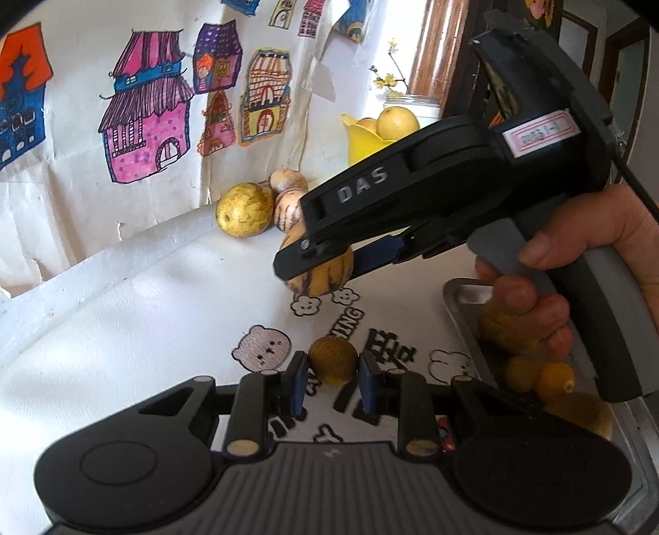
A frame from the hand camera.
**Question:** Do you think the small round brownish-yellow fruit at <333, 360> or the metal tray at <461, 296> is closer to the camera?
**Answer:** small round brownish-yellow fruit

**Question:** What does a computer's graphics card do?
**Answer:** It produces the images that are shown on the screen.

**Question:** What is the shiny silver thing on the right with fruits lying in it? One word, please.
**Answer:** Tray

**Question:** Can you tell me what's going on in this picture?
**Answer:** A hand holds a black and grey gripper over a white surface with small round fruits, with colourful drawings of houses behind it and another gripper's black jaws in the foreground.

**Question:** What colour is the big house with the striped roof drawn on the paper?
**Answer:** The house is pink.

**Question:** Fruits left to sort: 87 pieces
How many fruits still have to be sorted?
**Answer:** There are 87 pieces of fruit left to sort.

